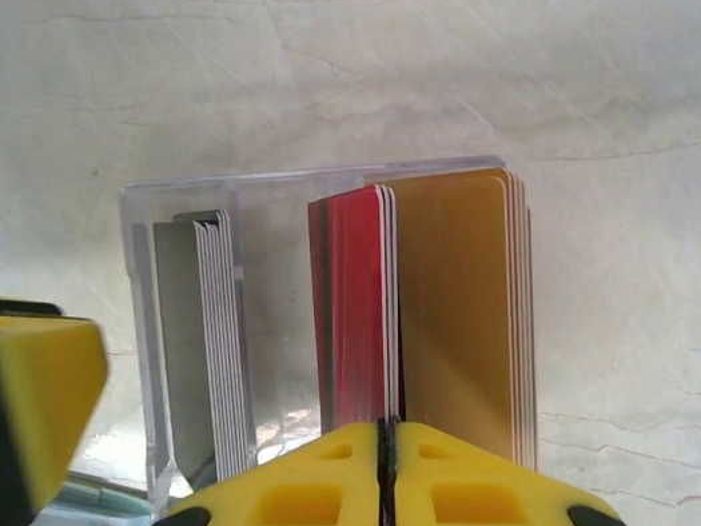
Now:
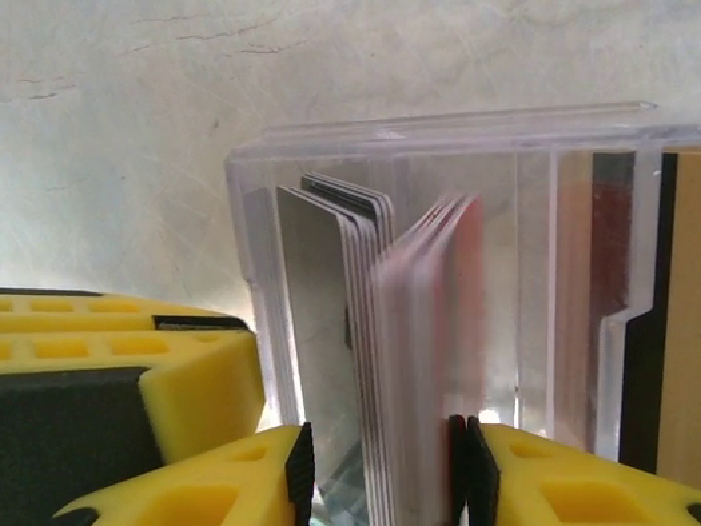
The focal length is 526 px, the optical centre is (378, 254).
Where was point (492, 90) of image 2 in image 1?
[296, 159]
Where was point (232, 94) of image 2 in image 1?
[111, 152]
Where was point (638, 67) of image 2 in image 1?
[385, 150]
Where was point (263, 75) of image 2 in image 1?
[136, 140]
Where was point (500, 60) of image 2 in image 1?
[301, 141]
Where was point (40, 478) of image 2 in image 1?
moved
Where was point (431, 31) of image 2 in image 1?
[257, 119]
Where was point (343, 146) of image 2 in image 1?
[193, 191]
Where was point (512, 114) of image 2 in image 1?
[309, 175]
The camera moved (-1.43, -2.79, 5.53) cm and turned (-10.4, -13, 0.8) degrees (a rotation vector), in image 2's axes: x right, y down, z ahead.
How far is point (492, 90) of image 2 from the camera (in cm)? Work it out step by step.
Match in image 1: (296, 159)
Lens distortion: small
With the camera's turn undone = (296, 159) rotated by (10.4, 13, -0.8) degrees = (413, 57)
Parallax in x = 413 - 492 = -79 px
Pixels from centre = 413 - 378 = 35 px
Depth = (focal length · move right - pixels from centre · move ahead) / parallax = (526 · (-1.43) - 35 · 5.53) / (-79) = (-752.18 - 193.55) / (-79) = -945.73 / (-79) = 12.0 cm
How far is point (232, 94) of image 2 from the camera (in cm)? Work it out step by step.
Match in image 1: (111, 152)
Lens distortion: small
With the camera's turn undone = (111, 152) rotated by (10.4, 13, -0.8) degrees = (237, 64)
Parallax in y = 64 - 94 = -30 px
Pixels from centre = 64 - 254 = -190 px
Depth = (focal length · move down - pixels from centre · move ahead) / parallax = (526 · (-2.79) - (-190) · 5.53) / (-30) = (-1467.54 - (-1050.7)) / (-30) = -416.84 / (-30) = 13.9 cm
